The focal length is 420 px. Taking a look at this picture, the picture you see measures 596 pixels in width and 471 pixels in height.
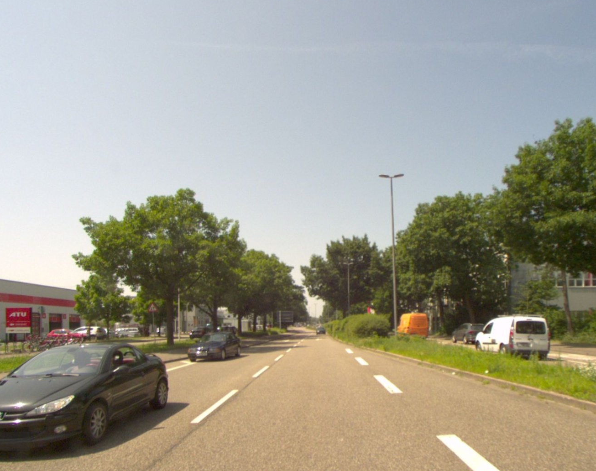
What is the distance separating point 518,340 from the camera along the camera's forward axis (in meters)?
15.1

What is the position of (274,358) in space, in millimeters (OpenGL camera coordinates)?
(-1169, -6234, -20536)

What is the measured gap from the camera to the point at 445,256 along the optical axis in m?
48.2

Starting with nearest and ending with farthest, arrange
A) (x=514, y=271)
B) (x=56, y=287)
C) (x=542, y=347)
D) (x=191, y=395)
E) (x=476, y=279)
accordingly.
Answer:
1. (x=191, y=395)
2. (x=542, y=347)
3. (x=476, y=279)
4. (x=514, y=271)
5. (x=56, y=287)

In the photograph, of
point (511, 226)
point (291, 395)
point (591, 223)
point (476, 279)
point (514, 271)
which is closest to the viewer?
point (291, 395)

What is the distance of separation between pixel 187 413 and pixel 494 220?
80.9ft

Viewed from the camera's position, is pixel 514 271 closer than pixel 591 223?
No

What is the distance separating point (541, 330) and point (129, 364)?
1448 centimetres

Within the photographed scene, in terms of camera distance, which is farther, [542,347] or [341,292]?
[341,292]

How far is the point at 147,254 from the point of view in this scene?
24.5 meters

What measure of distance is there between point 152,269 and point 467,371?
22813mm

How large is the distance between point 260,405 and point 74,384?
12.6 ft

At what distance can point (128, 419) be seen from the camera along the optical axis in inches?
251

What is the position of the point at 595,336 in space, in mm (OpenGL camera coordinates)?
(26300, -8722, -34534)

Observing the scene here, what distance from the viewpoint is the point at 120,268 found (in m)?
25.8

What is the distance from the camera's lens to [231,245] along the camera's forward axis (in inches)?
1206

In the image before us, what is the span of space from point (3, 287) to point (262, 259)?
29.0 metres

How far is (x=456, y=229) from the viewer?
4557cm

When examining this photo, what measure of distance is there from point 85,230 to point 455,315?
1725 inches

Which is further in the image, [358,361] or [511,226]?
[511,226]

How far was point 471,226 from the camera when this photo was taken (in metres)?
42.9

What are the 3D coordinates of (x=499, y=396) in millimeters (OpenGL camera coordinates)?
(4349, -3418, -8260)

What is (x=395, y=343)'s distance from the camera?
21.7 metres
